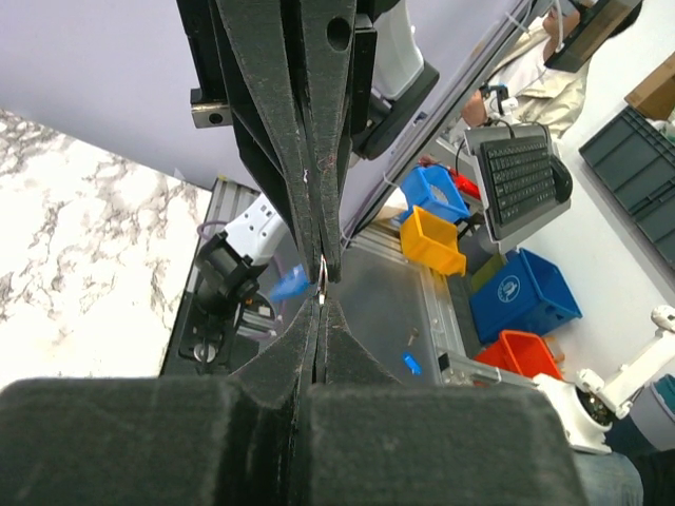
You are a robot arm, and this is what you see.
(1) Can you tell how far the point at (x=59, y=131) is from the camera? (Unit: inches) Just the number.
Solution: 29.0
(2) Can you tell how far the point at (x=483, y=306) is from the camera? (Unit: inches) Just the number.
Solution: 96.3
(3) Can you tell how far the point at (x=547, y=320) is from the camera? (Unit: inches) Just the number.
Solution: 86.4
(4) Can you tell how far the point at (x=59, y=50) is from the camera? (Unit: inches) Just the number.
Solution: 25.4
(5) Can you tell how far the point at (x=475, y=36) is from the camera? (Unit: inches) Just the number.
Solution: 25.8
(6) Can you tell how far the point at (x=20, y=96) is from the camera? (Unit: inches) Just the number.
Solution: 27.2
